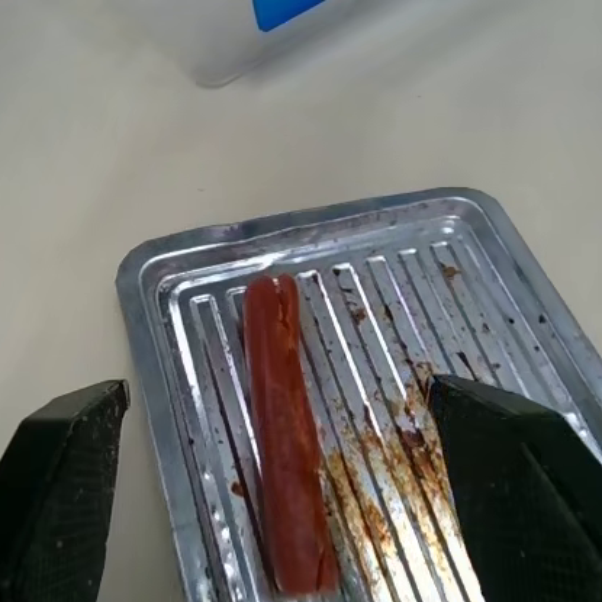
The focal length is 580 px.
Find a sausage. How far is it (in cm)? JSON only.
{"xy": [296, 535], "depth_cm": 14.6}
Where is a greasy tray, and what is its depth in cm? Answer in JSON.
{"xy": [422, 283], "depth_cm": 19.2}
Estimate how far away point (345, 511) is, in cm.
16.1
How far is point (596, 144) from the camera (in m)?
0.218
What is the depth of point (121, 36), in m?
0.246
